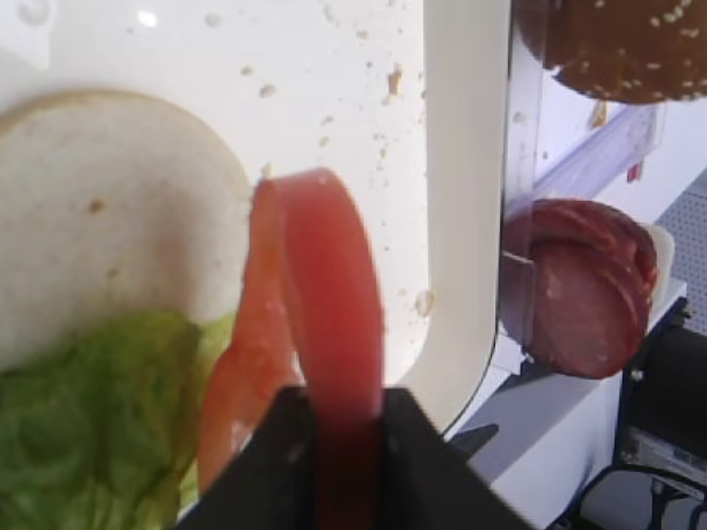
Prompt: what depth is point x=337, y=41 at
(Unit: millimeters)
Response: Close to 200 mm.

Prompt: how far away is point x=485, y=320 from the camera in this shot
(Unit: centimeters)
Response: 28.2 cm or so.

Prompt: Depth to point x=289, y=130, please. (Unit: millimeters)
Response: I'd say 197 mm.

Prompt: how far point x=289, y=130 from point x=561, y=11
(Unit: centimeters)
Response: About 8.9 cm.

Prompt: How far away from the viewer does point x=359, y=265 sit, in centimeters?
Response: 10.6 cm from the camera.

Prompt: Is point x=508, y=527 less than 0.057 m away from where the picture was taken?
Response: No.

